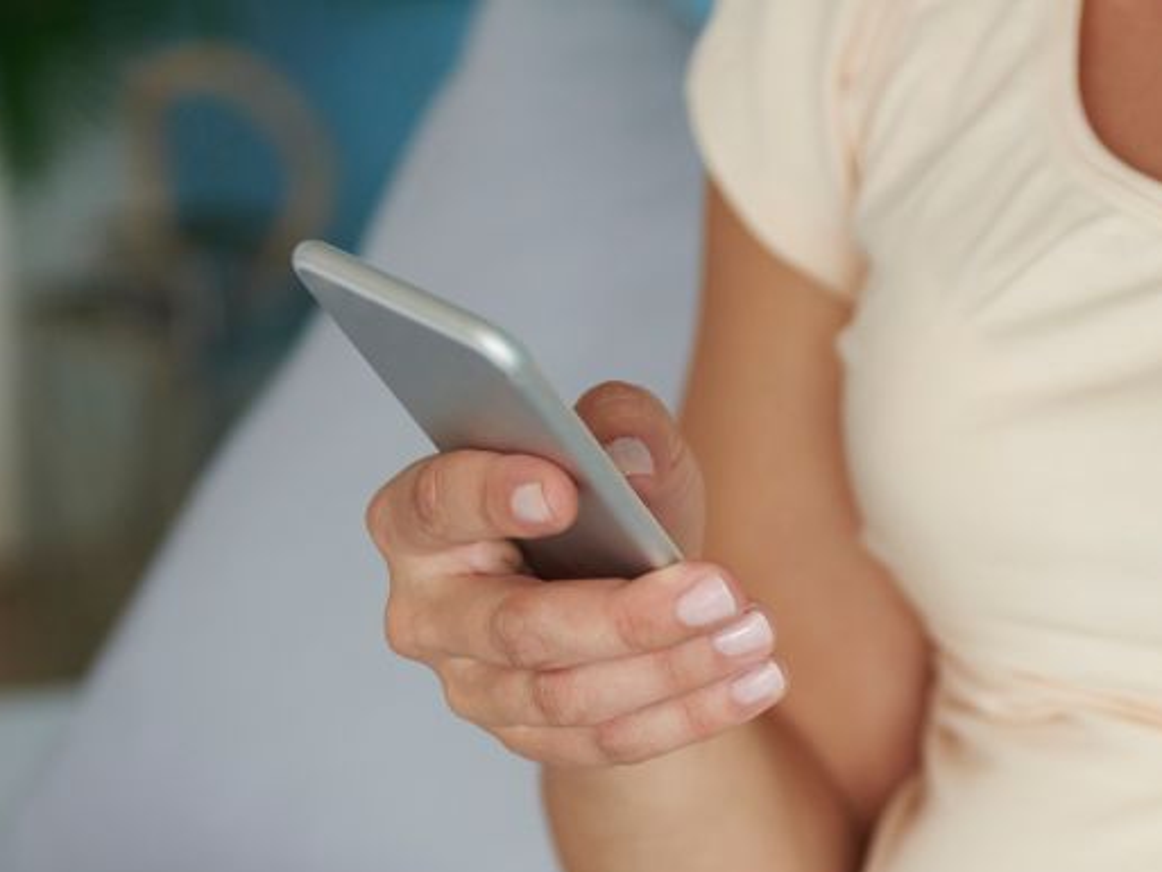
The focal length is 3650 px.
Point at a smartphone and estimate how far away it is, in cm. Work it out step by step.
Pixel: (485, 408)
Edges: (309, 241), (658, 567)
Size in pixels = √((658 − 309)² + (567 − 241)²) = 478 px
True size ≈ 12.0 cm
Distance from the camera = focal length × true size / size in pixels = 3650 × 12.0 / 478 = 91.6 cm
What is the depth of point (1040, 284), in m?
1.121
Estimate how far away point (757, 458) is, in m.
1.256
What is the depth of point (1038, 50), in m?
1.155
